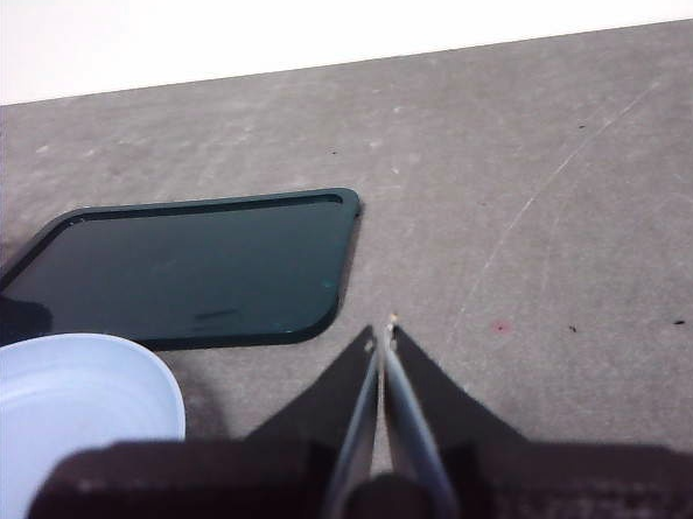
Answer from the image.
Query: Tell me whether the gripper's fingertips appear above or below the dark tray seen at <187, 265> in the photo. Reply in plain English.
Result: The gripper's fingertips appear below the dark tray seen at <187, 265> in the photo.
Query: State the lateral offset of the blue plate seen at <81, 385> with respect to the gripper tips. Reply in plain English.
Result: The left/right displacement of the blue plate seen at <81, 385> relative to the tool tip is 16.7 centimetres to the left.
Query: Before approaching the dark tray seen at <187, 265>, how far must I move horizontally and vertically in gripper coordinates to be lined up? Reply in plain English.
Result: The alignment correction needed for the dark tray seen at <187, 265> in gripper coordinates is 13.6 centimetres to the left and 7.9 centimetres down.
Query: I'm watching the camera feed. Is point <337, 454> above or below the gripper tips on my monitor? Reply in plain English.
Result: In the image, point <337, 454> is below the gripper tips.
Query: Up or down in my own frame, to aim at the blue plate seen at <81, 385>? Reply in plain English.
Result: In the wrist camera frame, the gripper points at the blue plate seen at <81, 385> by going down.
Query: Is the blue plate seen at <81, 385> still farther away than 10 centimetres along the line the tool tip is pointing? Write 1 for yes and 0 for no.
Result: 1
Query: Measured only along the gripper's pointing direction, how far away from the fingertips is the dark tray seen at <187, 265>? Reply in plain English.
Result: Ignoring sideways offset, the dark tray seen at <187, 265> is ahead of the fingertips along the gripper's axis by 23.3 centimetres.
